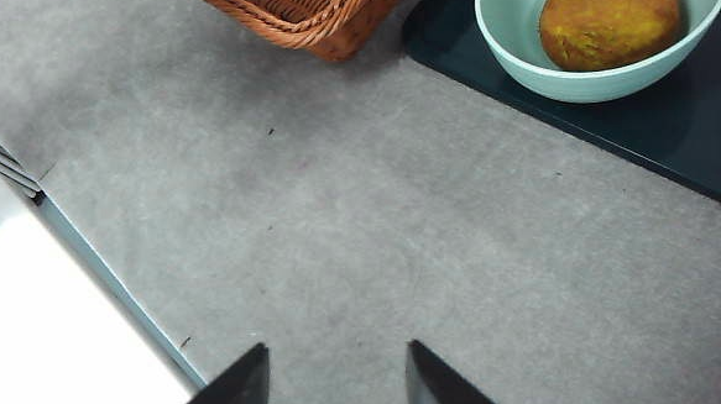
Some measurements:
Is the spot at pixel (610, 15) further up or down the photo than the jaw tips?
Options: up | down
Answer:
up
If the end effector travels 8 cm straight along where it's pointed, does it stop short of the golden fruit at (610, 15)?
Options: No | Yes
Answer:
Yes
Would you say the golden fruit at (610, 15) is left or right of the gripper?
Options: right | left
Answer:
right
